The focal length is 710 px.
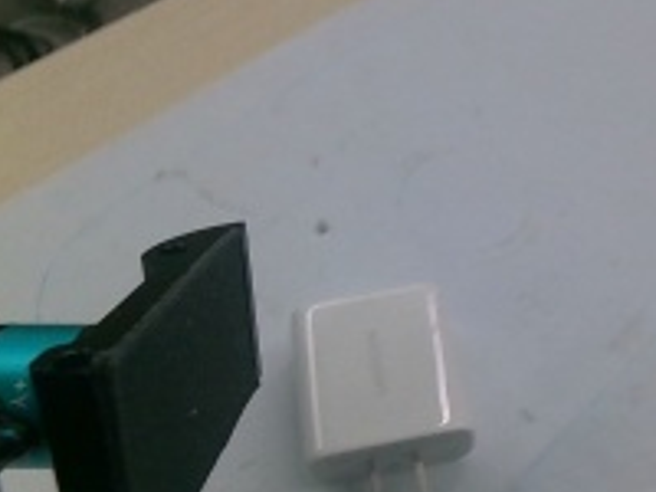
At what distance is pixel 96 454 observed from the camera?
0.240 feet

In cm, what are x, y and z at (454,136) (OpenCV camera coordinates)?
(5.2, -4.5, 28.8)

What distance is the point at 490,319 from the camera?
238 millimetres

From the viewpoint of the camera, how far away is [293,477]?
0.713 ft

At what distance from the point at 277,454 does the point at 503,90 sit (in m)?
0.176

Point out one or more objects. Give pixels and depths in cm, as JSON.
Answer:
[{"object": "small white charger", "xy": [385, 375], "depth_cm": 20.4}]

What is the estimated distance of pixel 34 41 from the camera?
4.761 feet

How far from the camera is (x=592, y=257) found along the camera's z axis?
0.808 ft

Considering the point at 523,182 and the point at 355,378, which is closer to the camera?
the point at 355,378

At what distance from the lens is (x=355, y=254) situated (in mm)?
260

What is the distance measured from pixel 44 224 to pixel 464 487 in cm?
18.1

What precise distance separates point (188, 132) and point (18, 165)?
72 mm

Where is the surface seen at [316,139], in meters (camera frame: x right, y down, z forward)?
(-0.003, -0.043, 0.295)

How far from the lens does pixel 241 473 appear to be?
220 millimetres

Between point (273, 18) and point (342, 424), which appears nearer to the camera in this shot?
point (342, 424)

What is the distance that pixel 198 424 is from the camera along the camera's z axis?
8.9cm

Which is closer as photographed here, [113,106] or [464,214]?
[464,214]

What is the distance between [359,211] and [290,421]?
3.31 inches
